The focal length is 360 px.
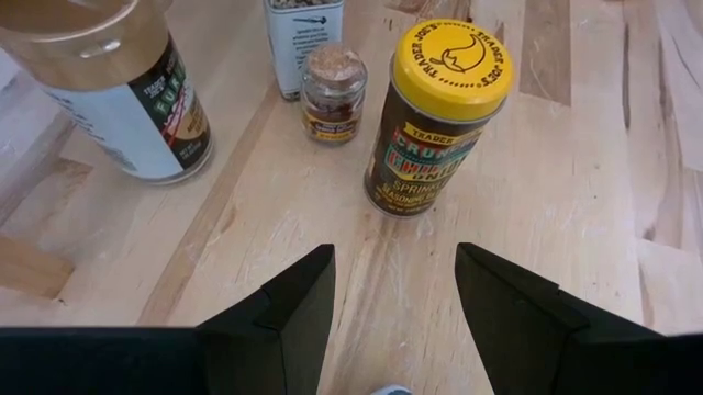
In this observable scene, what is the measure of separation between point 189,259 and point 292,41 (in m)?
0.142

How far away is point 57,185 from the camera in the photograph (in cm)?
21.6

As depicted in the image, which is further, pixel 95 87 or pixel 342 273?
pixel 342 273

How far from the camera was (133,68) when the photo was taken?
0.480ft

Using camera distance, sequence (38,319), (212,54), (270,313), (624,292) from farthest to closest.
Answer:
(212,54), (624,292), (38,319), (270,313)

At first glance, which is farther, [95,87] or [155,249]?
[155,249]

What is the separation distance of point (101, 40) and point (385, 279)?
17.4 centimetres

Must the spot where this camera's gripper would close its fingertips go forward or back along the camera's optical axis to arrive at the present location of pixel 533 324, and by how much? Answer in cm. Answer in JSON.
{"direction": "back", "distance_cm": 4.6}

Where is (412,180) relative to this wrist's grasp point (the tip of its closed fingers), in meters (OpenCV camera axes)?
(0.020, -0.030, 0.075)

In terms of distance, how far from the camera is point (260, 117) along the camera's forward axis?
0.253 m

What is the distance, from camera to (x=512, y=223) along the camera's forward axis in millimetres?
237

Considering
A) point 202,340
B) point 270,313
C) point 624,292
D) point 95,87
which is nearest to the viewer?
point 202,340

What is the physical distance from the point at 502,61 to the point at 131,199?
21.8 centimetres

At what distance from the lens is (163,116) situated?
17.4 cm

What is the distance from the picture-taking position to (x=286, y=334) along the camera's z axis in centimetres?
5.7

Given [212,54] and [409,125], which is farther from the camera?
[212,54]

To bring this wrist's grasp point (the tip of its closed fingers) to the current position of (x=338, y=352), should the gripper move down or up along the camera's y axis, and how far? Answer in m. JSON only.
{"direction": "down", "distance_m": 0.062}

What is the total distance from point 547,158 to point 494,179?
49 millimetres

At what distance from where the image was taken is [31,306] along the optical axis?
0.185 meters

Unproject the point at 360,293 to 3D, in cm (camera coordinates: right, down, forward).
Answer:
(0.4, 5.3, 20.6)

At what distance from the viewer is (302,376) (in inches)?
2.70

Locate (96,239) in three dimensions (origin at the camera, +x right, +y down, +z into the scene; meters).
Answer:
(-0.150, 0.022, 0.204)

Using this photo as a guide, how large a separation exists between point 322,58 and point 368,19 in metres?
0.139

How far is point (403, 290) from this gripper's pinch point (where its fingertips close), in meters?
0.107

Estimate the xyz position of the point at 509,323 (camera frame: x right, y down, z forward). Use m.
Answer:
(0.031, 0.024, 0.071)

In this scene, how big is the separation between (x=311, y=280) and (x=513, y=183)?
0.703ft

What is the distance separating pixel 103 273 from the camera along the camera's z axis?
19.6 cm
